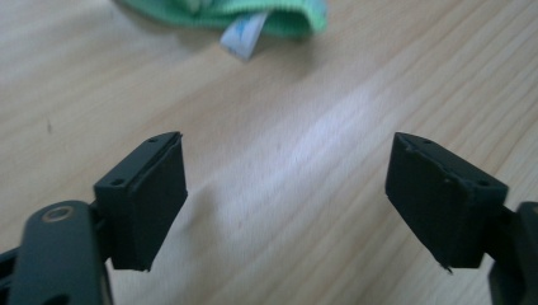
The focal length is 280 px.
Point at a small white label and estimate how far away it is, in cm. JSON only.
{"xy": [245, 29], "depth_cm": 15.4}
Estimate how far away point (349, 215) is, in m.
0.120
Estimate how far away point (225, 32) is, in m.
0.159
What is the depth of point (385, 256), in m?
0.113
